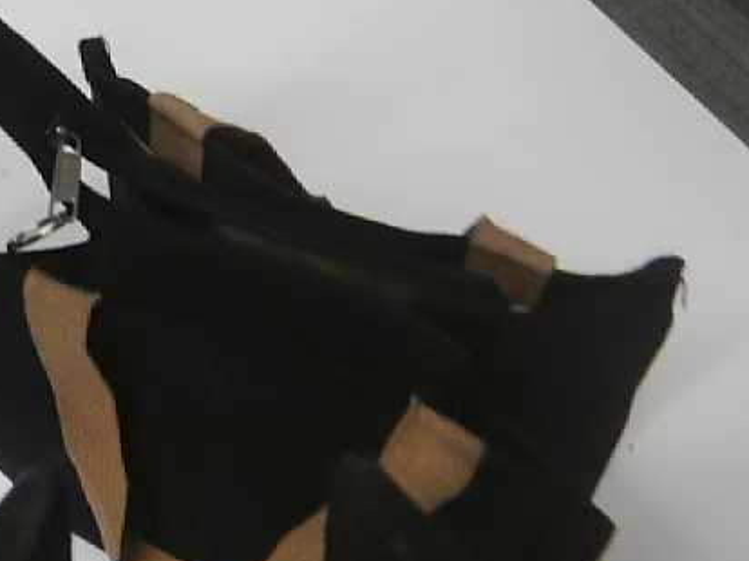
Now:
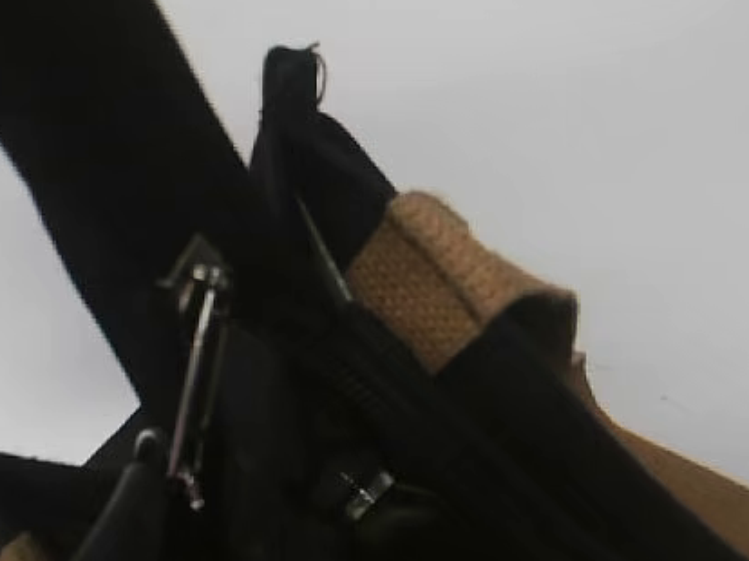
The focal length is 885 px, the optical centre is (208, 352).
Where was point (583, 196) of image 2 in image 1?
[340, 146]
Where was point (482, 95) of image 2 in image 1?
[263, 101]
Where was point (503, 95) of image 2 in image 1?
[277, 98]
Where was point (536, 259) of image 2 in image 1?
[320, 190]
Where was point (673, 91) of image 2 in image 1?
[382, 70]
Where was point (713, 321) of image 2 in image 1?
[436, 198]
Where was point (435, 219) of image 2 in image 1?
[185, 115]
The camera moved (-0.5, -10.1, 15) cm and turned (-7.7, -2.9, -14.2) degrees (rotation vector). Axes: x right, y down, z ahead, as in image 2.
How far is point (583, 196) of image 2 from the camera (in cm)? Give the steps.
Same point in image 1: (340, 146)
Lens distortion: small
With the camera's turn undone = (340, 146) rotated by (7.7, 2.9, 14.2) degrees = (456, 61)
Shift in y = 61 - 196 = -135 px
Pixels from centre = 61 - 352 = -291 px
Depth = (focal length × move down - pixels from centre × move ahead) / shift = (885 × (-10.1) - (-291) × 15) / (-135) = (-8938.5 - (-4365)) / (-135) = -4573.5 / (-135) = 33.9 cm
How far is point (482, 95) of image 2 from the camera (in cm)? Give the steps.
Same point in image 1: (263, 101)
Lens distortion: small
With the camera's turn undone = (263, 101) rotated by (7.7, 2.9, 14.2) degrees = (390, -6)
Shift in y = -6 - 95 = -101 px
Pixels from centre = -6 - 352 = -358 px
Depth = (focal length × move down - pixels from centre × move ahead) / shift = (885 × (-10.1) - (-358) × 15) / (-101) = (-8938.5 - (-5370)) / (-101) = -3568.5 / (-101) = 35.3 cm
